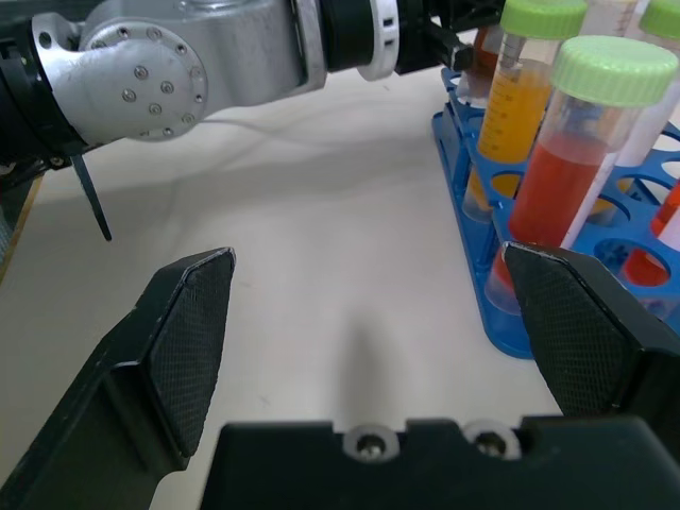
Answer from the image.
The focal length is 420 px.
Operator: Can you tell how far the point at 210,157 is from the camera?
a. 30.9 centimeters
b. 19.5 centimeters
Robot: a. 30.9 centimeters
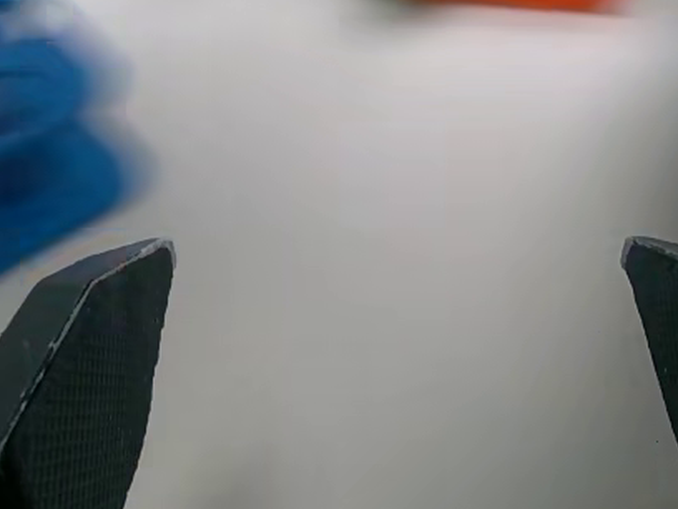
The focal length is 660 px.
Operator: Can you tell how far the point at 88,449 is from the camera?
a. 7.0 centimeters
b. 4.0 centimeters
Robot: a. 7.0 centimeters
